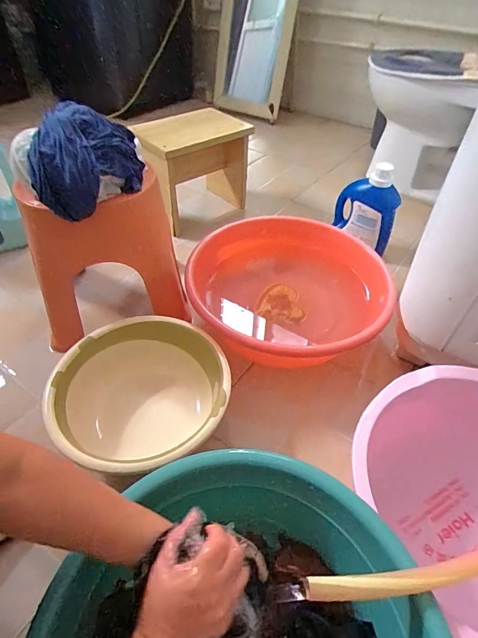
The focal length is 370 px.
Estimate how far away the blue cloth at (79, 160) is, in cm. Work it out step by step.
Edges: (73, 101), (73, 221)
Real size ≈ 21.5 cm
Apparent size = 221 - 101 = 120 px
Distance = focal length * real size / apparent size = 370 * 21.5 / 120 = 66.3 cm
